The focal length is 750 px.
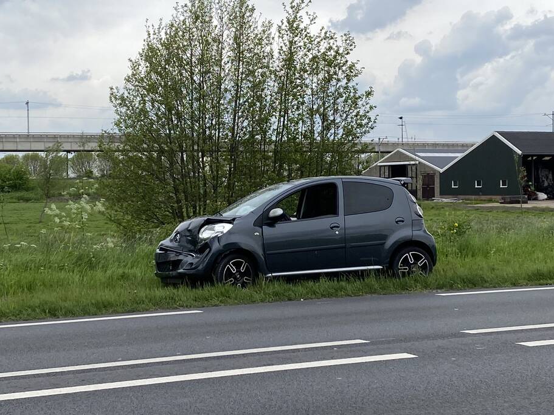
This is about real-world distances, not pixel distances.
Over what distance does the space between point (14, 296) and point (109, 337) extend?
11.4 ft

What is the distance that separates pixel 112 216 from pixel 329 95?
732 centimetres

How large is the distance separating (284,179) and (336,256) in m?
10.9

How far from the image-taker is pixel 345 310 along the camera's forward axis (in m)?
9.40

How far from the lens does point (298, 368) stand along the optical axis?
6.18m

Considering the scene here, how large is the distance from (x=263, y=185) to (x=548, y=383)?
54.8 feet

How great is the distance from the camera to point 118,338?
7.74 metres

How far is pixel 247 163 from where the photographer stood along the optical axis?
2192 centimetres

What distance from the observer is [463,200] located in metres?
68.5

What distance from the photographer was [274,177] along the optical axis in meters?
21.7

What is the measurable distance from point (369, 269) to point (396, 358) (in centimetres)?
511

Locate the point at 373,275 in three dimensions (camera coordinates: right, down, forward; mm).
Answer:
(1485, 1046, 11572)

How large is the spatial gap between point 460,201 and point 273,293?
190ft

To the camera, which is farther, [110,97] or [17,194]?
[17,194]

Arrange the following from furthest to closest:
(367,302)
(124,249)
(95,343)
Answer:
(124,249) → (367,302) → (95,343)

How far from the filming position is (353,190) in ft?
38.7

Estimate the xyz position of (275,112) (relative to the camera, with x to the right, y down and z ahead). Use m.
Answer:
(-0.05, -2.76, 21.91)

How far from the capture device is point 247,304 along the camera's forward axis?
10.1 m

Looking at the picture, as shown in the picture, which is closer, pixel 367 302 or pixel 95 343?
pixel 95 343

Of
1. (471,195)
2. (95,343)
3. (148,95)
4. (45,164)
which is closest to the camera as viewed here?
(95,343)

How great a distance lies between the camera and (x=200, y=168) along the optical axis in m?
22.1

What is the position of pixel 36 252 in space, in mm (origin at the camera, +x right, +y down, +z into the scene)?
(-4279, 802, 13388)

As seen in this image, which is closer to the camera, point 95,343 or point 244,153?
point 95,343
